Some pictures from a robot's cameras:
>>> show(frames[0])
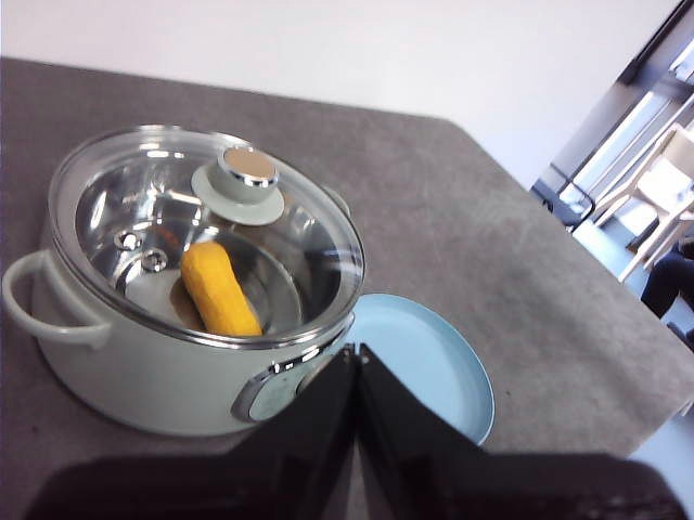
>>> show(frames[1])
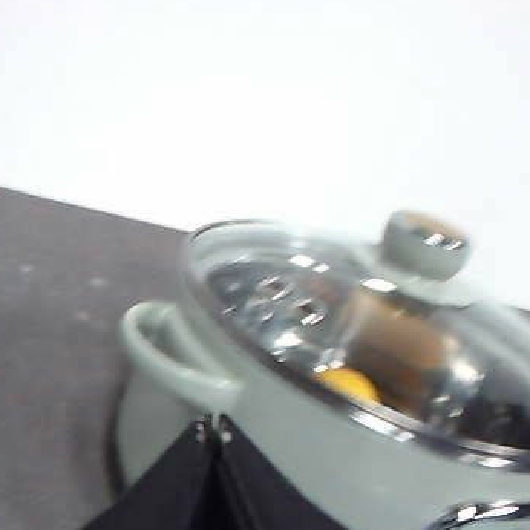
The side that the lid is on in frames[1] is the right.
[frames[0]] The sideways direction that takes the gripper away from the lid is right.
